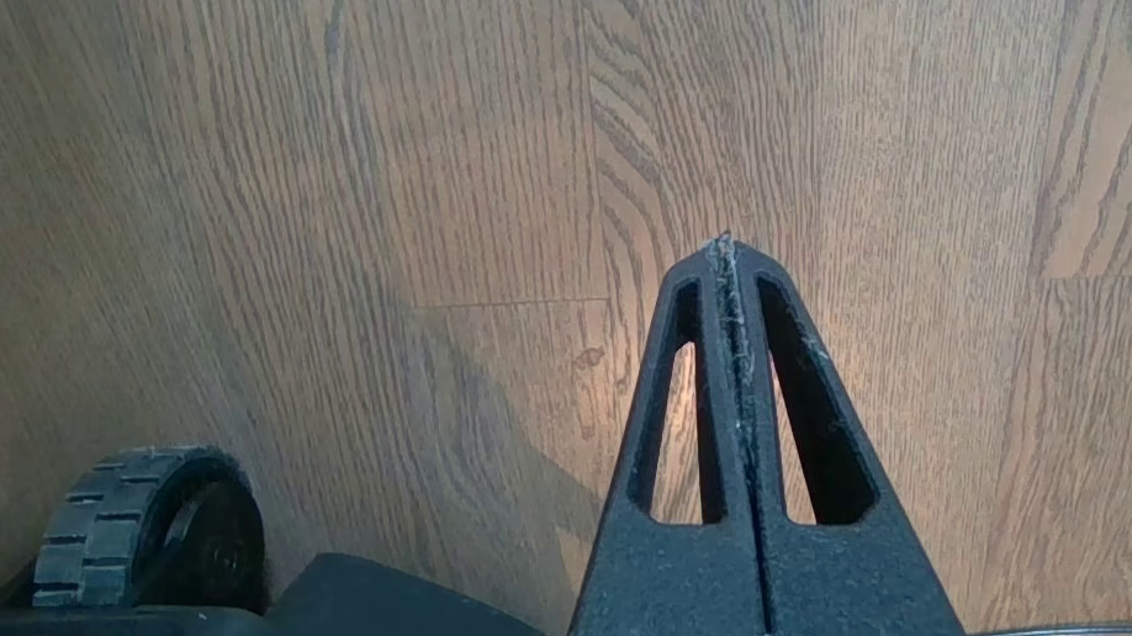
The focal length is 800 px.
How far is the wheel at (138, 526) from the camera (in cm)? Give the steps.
Physical span ≈ 12.1 cm
Opposite edges: (49, 526), (262, 528)
Span in pixels = √((262 - 49)² + (528 - 526)²) = 213 px
Distance = focal length × physical span / span in pixels = 800 × 12.1 / 213 = 45.4 cm
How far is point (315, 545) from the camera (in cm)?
56.1
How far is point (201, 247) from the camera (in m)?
0.47
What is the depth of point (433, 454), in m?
0.53
